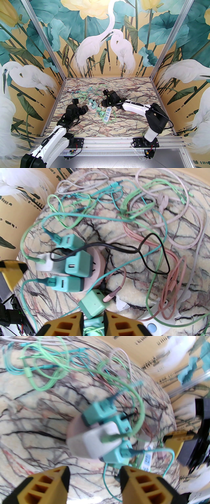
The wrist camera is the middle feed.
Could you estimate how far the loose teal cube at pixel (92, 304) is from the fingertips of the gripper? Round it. 9 cm.
